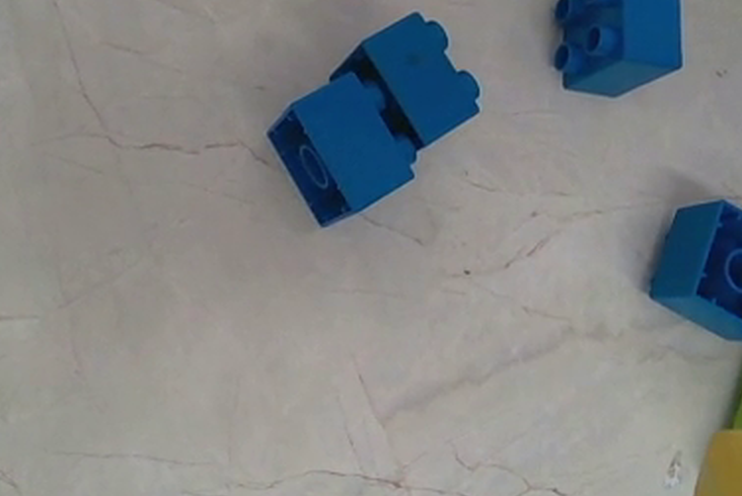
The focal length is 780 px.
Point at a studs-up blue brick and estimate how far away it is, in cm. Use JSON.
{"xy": [618, 26], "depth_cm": 22.0}
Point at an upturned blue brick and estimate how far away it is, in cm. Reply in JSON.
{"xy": [727, 269], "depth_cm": 22.5}
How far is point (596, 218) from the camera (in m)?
0.241
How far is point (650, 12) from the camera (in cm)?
22.1
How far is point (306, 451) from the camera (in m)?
0.207
